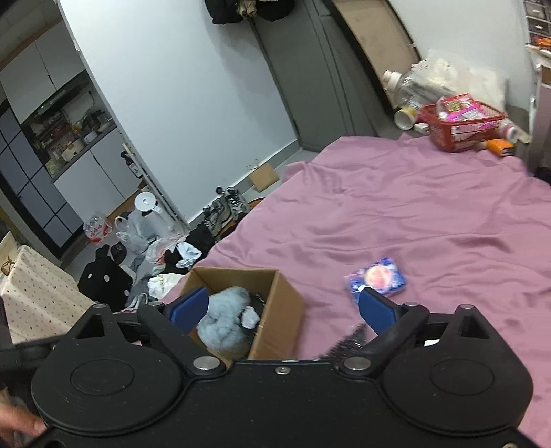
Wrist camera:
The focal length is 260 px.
At what distance from the camera does the point at x=144, y=152 appear?
=> The camera is 43.7 inches from the point at x=144, y=152.
Range to the point at x=436, y=175?
=> Close to 16.0 inches.
Camera-wise, the point at x=111, y=254 or the point at x=166, y=187, which is closer?
=> The point at x=166, y=187 sits closer.
which is nearer, the point at x=345, y=226 or the point at x=323, y=317
=> The point at x=323, y=317.
what is distance of the point at x=131, y=157 to the camera
=> 51.3 inches or so.
